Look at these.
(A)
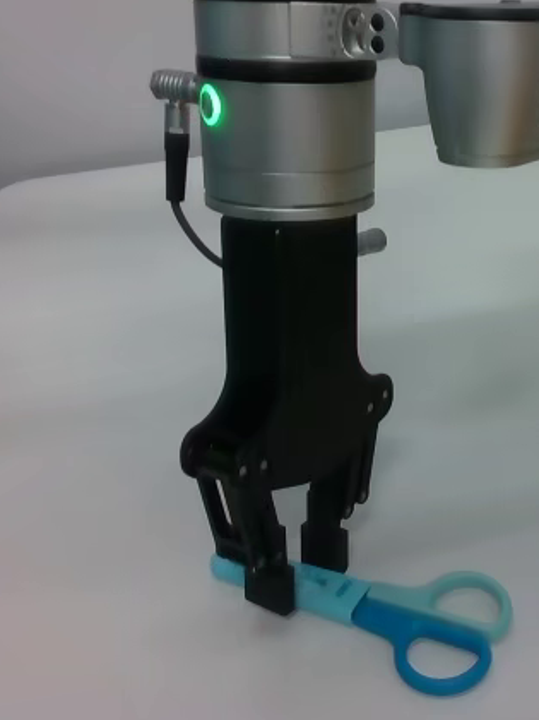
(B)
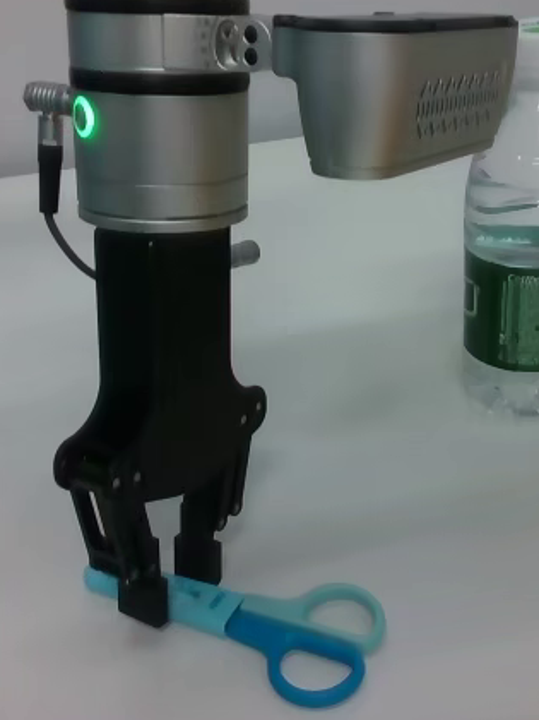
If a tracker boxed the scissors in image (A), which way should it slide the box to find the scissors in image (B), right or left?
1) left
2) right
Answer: 1
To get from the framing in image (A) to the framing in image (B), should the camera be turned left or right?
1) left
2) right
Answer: 2
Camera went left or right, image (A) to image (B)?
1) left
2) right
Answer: 2
